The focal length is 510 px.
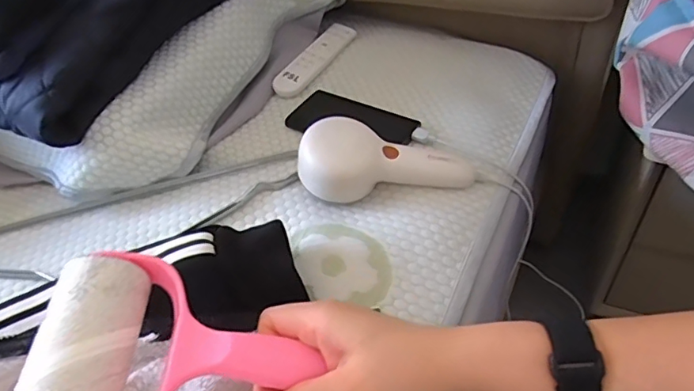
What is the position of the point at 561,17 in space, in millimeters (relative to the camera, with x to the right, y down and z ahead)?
(261, -217, 617)

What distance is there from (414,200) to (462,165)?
0.200ft

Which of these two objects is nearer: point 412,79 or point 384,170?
point 384,170

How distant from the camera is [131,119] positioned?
51.9 cm

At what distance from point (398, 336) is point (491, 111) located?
0.37 meters

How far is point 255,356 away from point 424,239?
21.6 cm

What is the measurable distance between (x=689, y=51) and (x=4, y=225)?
705mm

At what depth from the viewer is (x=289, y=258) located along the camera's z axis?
0.44 metres

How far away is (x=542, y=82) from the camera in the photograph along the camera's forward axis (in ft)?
2.06

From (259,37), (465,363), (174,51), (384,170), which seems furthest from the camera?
(259,37)

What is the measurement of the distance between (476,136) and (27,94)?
0.44 m

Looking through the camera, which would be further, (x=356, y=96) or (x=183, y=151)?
(x=356, y=96)

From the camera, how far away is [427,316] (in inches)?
16.41

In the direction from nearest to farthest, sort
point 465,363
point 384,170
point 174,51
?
1. point 465,363
2. point 384,170
3. point 174,51

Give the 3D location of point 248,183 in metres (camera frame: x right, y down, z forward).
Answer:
(-0.102, -0.013, 0.539)

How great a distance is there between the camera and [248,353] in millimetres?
287

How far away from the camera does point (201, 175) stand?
0.56 m

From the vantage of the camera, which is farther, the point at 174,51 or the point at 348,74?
the point at 348,74

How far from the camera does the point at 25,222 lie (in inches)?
21.52

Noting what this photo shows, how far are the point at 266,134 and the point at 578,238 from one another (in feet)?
2.20

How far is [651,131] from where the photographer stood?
0.53 m

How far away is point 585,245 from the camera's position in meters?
0.96

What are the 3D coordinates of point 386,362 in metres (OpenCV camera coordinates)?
(0.022, 0.092, 0.279)
